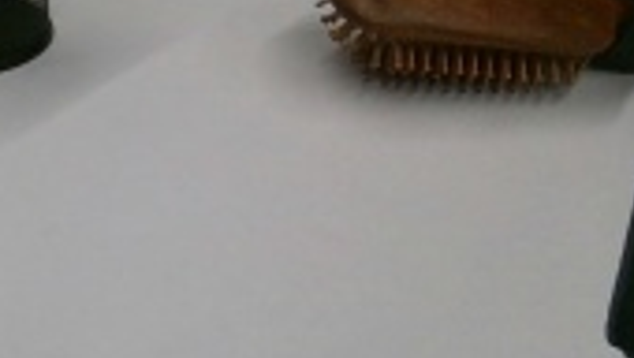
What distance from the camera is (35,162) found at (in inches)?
12.33

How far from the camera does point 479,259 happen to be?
30.1 centimetres

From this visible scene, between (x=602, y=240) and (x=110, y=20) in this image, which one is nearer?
(x=602, y=240)

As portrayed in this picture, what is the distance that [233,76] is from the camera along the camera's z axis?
38.7 cm

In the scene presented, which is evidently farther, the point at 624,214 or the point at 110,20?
the point at 110,20

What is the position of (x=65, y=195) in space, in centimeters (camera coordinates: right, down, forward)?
(-9.6, 0.6, 29.8)

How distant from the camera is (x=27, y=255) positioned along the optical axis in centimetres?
26.9

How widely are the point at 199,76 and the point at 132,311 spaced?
158 mm

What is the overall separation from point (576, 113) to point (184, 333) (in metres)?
0.23

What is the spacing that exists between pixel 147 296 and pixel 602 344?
5.71 inches

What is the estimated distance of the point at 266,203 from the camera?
31.0cm

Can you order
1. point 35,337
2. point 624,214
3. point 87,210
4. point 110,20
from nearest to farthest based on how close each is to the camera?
point 35,337, point 87,210, point 624,214, point 110,20

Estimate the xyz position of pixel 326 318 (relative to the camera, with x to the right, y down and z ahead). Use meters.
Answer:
(0.002, 0.045, 0.266)

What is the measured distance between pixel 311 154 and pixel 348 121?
32 mm

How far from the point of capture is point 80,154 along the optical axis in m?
0.32

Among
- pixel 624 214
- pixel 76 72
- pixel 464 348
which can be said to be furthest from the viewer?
pixel 76 72

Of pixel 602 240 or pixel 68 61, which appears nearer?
pixel 602 240

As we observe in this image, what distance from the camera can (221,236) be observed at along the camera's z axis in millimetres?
292

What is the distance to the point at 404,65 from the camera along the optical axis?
1.268 ft

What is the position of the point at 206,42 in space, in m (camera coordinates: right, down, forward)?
(-0.057, -0.070, 0.413)

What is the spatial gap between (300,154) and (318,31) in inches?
4.62

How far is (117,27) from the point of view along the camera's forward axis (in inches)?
16.35
